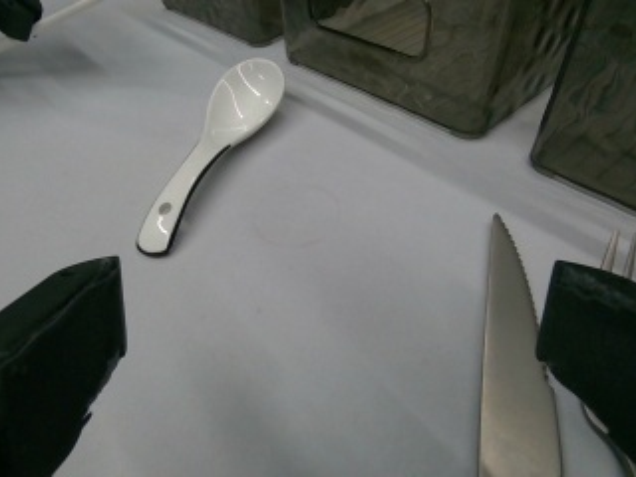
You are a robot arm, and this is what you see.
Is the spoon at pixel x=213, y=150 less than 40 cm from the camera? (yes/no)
Yes.
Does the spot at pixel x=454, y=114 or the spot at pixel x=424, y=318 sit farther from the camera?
spot at pixel x=454, y=114
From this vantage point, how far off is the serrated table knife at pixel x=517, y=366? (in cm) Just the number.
13.8
